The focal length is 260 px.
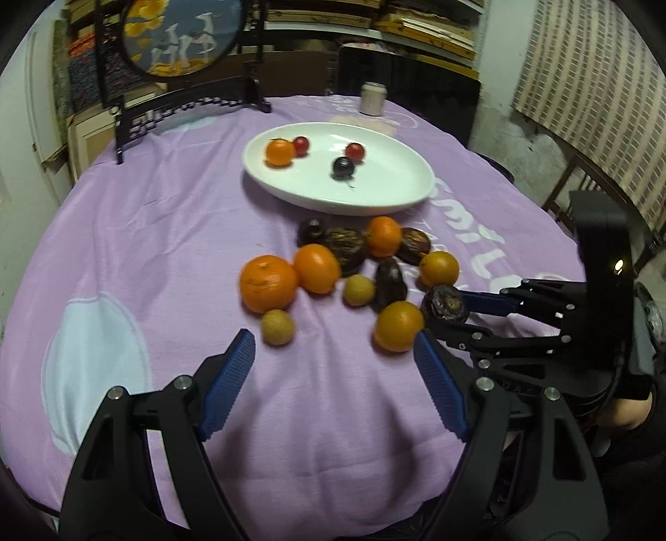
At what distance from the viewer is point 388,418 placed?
140 mm

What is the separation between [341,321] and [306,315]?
0.088 ft

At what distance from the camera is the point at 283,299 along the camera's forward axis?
177 millimetres

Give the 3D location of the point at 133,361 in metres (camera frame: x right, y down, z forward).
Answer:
(-0.148, 0.073, 0.137)

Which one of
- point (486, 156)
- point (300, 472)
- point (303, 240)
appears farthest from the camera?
point (486, 156)

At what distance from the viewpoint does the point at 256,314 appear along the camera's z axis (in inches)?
7.35

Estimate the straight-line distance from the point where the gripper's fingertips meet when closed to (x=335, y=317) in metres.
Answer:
0.064

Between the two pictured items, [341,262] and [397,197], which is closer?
[341,262]

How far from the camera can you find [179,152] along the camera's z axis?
36.5 centimetres

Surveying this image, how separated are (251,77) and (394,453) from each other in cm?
74.4

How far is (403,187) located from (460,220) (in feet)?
0.293

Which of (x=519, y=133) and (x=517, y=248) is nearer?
(x=517, y=248)

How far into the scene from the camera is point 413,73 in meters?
1.065

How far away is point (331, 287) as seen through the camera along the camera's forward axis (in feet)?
0.655

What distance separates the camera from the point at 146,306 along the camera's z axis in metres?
0.168

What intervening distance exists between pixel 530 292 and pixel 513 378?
0.097m

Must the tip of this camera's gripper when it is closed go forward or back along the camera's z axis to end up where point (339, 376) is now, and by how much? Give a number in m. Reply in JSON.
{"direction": "forward", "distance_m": 0.029}

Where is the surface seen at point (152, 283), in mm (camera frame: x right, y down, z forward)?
(-159, 17, 185)

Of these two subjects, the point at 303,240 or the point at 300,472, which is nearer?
the point at 300,472

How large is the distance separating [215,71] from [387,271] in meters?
1.302

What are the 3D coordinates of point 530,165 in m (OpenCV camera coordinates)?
(1.210, -0.600, 1.126)

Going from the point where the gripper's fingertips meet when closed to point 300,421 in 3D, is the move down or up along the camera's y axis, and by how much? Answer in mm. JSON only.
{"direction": "down", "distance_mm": 61}

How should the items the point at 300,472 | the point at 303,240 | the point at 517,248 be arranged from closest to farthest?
the point at 300,472 → the point at 303,240 → the point at 517,248

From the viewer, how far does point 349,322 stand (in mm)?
193

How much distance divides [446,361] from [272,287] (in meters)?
0.124

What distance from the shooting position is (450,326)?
0.542 feet

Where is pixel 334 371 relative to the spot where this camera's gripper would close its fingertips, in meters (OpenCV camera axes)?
(0.001, 0.038, 0.032)
